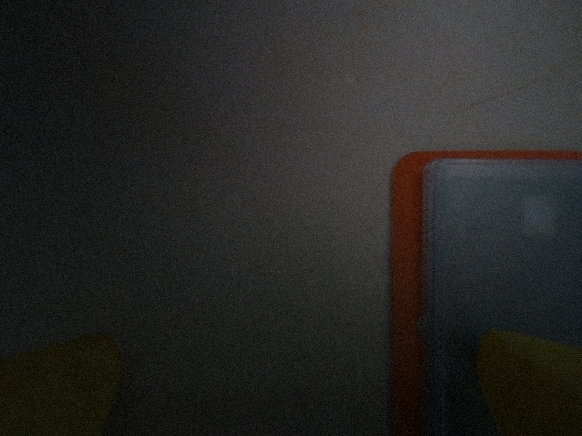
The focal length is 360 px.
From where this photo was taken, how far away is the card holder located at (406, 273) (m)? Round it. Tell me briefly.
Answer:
I'd say 0.11m.
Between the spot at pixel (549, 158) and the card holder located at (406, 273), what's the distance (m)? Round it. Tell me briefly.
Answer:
Just about 0.06m.
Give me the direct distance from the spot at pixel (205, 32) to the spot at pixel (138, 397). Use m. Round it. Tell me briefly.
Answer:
approx 0.11m
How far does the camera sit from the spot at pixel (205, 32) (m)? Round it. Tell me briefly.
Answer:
The depth is 0.11m.
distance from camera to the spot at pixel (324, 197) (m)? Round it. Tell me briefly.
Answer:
Close to 0.11m.
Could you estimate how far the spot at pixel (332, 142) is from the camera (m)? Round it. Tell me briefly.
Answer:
0.11m, roughly.
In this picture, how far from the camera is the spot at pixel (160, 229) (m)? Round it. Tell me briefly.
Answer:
Estimated at 0.11m.
